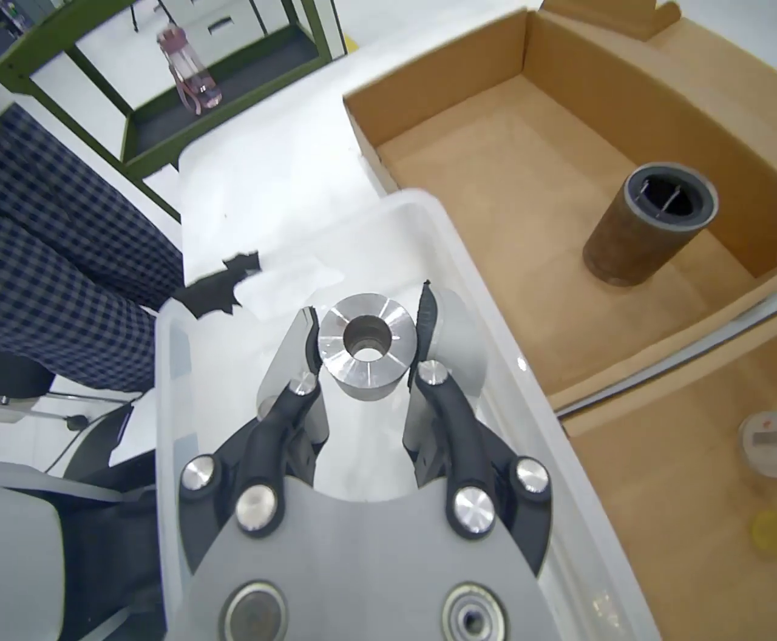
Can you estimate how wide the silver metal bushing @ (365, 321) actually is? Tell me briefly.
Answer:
Probably around 3.7 cm.
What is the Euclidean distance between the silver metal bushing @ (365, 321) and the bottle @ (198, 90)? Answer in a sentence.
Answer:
They're about 112.7 cm apart.
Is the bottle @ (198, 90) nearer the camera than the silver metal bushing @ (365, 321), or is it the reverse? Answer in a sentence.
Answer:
The silver metal bushing is the nearer one.
